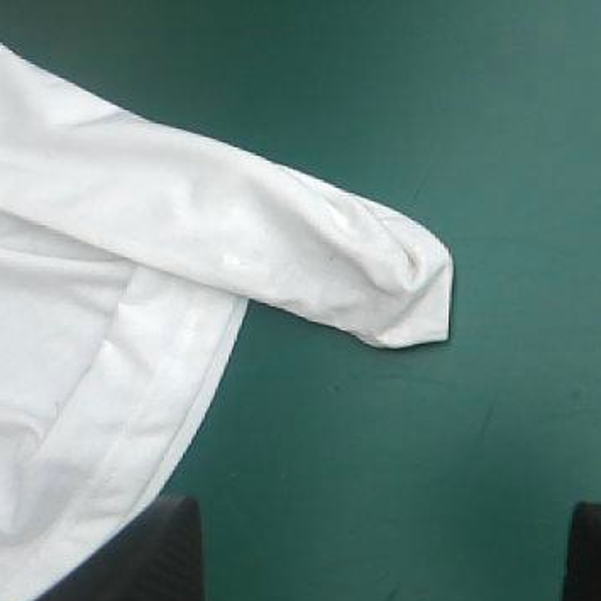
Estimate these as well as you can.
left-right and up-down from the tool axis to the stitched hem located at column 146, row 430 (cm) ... left: 10.2, down: 9.4
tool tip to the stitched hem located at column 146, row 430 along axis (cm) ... 22.7
